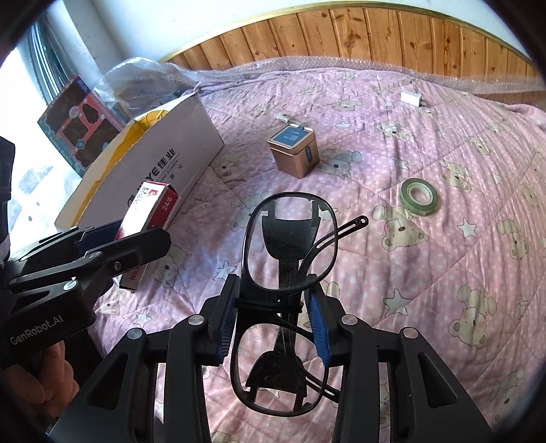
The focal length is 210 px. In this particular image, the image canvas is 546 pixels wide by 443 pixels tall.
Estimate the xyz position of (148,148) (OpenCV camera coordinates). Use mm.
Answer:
(-164, -104, 236)

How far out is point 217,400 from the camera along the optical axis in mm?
139

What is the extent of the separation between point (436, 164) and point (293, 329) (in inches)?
11.12

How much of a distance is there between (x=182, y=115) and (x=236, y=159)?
0.12 metres

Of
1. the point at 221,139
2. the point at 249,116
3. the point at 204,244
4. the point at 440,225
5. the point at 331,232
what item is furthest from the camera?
the point at 249,116

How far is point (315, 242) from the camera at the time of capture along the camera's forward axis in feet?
0.40

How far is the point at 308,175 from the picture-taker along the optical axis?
0.872 feet

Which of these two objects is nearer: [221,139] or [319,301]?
[319,301]

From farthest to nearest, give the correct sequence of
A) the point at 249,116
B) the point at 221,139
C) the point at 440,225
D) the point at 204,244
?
the point at 249,116 → the point at 221,139 → the point at 204,244 → the point at 440,225

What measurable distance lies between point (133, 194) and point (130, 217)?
0.473 feet

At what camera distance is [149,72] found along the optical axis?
22.29 inches

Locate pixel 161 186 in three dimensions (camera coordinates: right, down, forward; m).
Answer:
(-0.067, -0.024, 0.116)

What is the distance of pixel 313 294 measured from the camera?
0.318ft

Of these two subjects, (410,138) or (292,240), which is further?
(410,138)

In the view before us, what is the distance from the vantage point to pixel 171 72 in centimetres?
57.5

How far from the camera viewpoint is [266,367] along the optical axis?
0.09m

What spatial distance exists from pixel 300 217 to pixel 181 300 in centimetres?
17.6

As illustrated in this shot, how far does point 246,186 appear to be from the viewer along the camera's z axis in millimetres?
286

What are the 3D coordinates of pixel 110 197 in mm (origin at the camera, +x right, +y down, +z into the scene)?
(-195, -35, 199)

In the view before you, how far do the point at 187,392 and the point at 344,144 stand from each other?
0.32 meters

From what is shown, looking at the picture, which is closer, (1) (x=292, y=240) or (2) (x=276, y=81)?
(1) (x=292, y=240)

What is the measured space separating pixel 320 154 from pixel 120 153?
427 mm

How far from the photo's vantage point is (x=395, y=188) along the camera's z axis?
215mm
